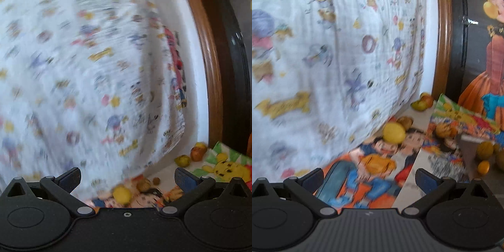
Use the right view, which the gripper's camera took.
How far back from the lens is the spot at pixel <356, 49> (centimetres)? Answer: 20
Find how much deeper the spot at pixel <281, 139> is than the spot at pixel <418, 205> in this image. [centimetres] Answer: 8
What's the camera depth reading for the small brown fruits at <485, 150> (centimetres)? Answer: 31
